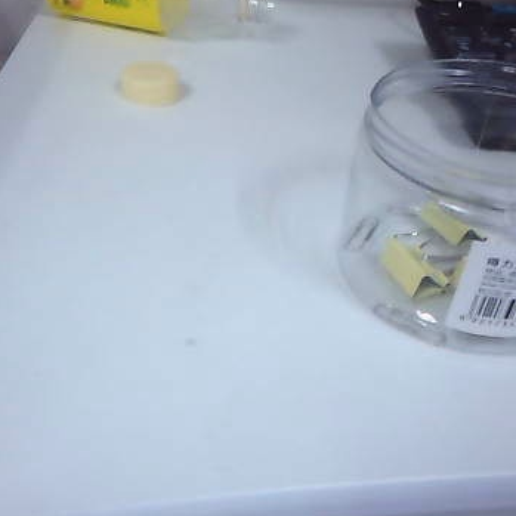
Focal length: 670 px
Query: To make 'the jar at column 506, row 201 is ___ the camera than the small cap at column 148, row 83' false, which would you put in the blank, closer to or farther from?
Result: farther from
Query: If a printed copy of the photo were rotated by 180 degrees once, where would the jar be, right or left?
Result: left
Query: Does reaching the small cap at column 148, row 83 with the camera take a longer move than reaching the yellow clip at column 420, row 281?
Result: yes
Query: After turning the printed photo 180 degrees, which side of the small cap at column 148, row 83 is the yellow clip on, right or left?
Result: left
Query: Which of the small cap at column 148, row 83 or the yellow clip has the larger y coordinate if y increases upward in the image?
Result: the small cap
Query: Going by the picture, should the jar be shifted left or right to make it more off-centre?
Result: right
